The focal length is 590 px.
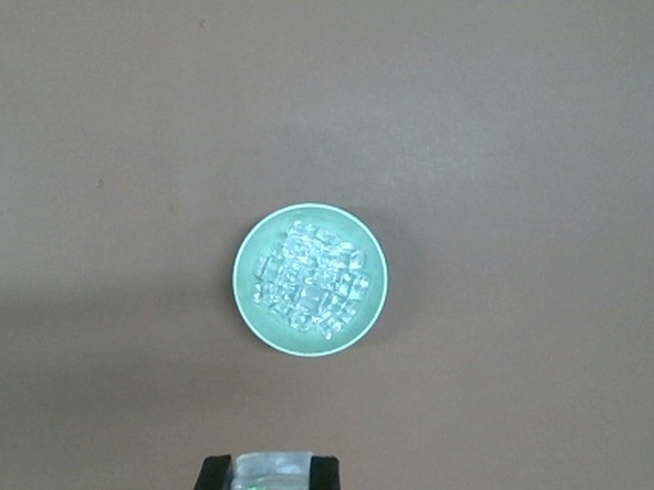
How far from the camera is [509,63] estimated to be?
1.843 feet

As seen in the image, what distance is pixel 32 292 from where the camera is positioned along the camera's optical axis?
1.834 ft

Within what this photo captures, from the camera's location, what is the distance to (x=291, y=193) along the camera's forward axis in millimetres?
562

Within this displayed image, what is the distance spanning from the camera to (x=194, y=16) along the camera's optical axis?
21.57 inches

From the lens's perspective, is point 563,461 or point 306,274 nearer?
point 306,274

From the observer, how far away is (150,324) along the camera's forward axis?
0.565m

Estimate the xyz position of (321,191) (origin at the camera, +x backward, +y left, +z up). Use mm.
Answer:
(-563, 5, 50)

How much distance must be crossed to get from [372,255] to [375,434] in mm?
185

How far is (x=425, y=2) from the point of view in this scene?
55.5 cm

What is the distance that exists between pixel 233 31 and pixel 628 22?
1.203 ft

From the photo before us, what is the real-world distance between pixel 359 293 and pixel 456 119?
187 mm

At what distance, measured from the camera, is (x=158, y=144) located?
55.4 cm

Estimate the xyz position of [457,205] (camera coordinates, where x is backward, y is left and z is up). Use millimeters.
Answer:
(-569, -124, 37)

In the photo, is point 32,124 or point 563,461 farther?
point 563,461

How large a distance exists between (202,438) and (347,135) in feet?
1.078

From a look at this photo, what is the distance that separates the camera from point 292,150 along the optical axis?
1.836 ft

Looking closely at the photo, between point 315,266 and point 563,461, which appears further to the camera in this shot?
point 563,461

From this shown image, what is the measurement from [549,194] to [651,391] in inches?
8.85

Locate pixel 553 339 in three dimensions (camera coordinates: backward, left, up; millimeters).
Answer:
(-581, -222, -93)

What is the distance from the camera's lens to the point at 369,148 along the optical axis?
0.562 meters

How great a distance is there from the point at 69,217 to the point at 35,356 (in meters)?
0.141
